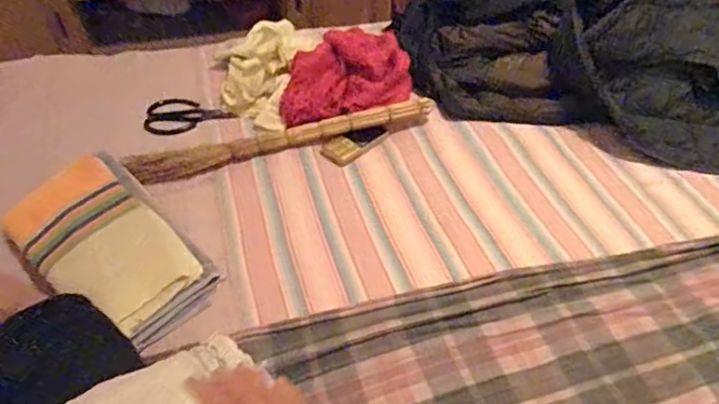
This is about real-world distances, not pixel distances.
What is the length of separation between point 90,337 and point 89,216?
0.189 metres

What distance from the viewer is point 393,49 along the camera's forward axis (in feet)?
3.484

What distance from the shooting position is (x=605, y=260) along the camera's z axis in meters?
0.784

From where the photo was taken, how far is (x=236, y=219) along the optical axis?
82.8 centimetres

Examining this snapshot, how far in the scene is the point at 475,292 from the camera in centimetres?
73.3

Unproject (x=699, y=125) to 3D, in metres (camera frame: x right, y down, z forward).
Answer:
(0.635, -0.143, 0.977)

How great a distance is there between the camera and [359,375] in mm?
655

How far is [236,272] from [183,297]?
0.262ft

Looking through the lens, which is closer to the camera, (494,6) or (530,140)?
(530,140)

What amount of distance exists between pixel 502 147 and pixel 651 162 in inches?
10.53

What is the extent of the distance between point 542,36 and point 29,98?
1.060 metres

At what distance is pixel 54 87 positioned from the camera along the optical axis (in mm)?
1137

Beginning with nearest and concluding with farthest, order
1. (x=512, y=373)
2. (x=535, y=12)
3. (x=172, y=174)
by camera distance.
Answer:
1. (x=512, y=373)
2. (x=172, y=174)
3. (x=535, y=12)

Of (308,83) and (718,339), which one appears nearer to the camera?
(718,339)

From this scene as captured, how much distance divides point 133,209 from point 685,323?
79.7 centimetres

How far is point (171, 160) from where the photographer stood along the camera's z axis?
88.6 centimetres

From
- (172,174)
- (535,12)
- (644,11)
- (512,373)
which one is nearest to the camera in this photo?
(512,373)

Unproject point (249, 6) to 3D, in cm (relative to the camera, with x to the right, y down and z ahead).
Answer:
(-34.4, -61.2, 167.8)

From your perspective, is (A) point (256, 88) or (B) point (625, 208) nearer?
(B) point (625, 208)

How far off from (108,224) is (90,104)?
61.5cm

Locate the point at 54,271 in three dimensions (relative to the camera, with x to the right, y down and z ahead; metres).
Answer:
(-0.421, 0.096, 0.738)

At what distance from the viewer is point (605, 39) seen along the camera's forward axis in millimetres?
975

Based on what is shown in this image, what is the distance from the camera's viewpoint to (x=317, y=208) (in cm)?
85.6
